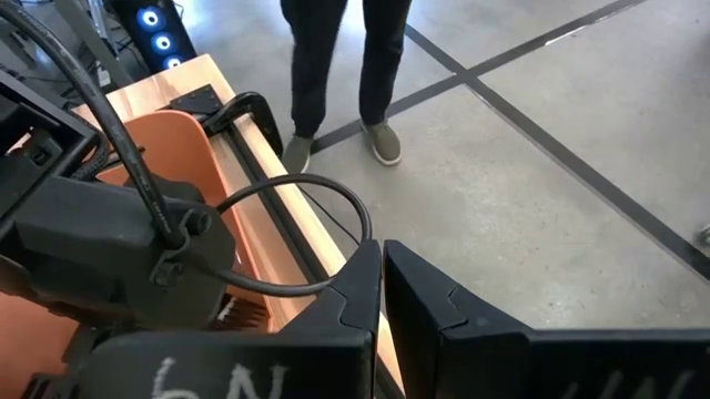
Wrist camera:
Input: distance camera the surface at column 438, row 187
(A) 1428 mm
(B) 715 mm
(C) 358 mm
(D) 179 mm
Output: A
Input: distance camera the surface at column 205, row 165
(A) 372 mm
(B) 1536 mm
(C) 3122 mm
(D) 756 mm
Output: A
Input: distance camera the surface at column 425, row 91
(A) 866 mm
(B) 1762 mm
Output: B
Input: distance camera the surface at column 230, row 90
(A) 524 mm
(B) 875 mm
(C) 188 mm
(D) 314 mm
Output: A
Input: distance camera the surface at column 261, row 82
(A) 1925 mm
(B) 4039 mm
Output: A
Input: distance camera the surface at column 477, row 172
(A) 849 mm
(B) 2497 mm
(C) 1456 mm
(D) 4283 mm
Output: C
